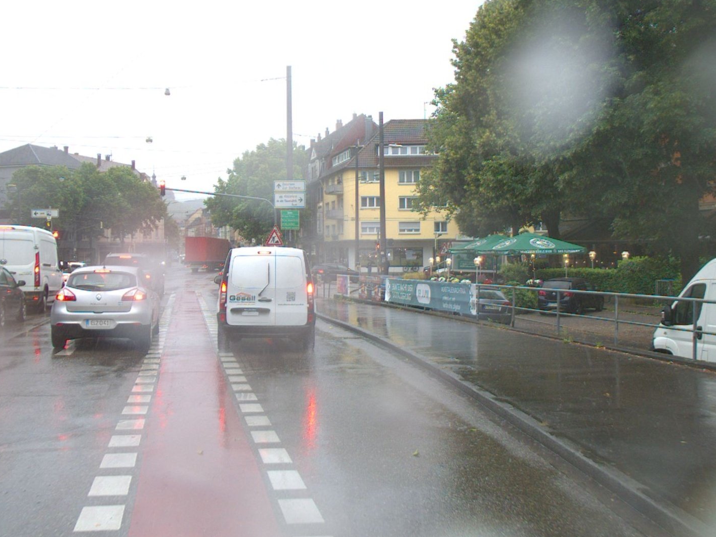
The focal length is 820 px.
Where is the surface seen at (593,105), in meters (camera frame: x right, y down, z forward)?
(6.13, -4.05, 21.46)

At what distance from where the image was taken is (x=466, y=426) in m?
7.84

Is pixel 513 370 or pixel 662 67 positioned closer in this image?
pixel 513 370

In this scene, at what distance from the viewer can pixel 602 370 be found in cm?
1079

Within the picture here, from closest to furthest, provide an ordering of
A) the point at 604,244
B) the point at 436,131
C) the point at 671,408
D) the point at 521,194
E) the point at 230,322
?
1. the point at 671,408
2. the point at 230,322
3. the point at 521,194
4. the point at 604,244
5. the point at 436,131

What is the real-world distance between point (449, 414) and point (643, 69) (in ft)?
59.1

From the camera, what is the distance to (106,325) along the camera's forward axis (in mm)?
14070

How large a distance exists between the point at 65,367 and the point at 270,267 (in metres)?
3.70

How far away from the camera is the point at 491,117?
46.2 metres

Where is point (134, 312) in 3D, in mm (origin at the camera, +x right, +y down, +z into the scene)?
(-3959, 743, 14342)

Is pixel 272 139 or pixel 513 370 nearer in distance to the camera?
pixel 513 370

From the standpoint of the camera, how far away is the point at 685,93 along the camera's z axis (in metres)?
20.6

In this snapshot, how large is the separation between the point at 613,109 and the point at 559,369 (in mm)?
11547

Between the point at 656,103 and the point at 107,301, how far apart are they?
13.7 meters

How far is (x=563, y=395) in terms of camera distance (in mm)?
8949

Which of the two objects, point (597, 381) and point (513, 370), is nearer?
point (597, 381)

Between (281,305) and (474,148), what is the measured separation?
124 ft

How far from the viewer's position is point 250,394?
44.8 ft

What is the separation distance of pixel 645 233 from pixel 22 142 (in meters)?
34.3

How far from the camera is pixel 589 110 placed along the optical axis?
2098 cm

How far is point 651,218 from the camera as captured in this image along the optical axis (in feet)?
84.2

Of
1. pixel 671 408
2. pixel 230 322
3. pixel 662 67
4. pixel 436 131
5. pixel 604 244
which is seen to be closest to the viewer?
pixel 671 408

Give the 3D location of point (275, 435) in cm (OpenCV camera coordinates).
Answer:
(-139, 266, 1363)
